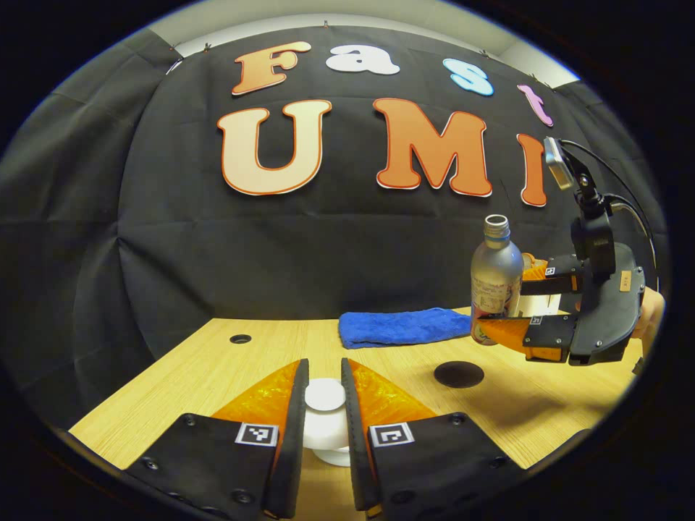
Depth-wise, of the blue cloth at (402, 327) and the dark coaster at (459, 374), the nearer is the dark coaster.
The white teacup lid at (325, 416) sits 8.7 cm from the camera.
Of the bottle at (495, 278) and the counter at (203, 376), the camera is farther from the counter.
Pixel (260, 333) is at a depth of 53.9 cm.
